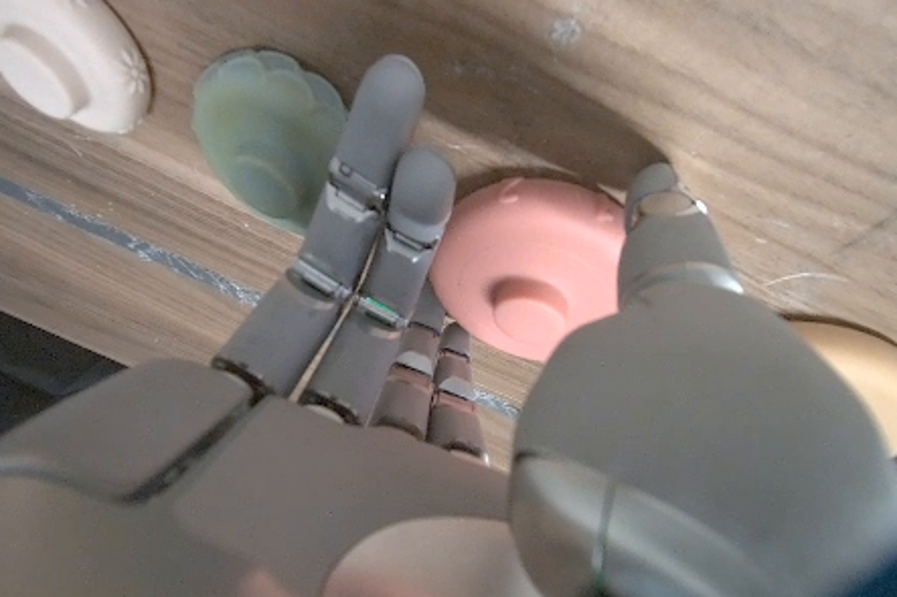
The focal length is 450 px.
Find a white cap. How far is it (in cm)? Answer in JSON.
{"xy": [63, 49], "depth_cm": 14.0}
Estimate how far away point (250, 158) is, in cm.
14.3
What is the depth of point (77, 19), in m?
0.138
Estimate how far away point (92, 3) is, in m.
0.140
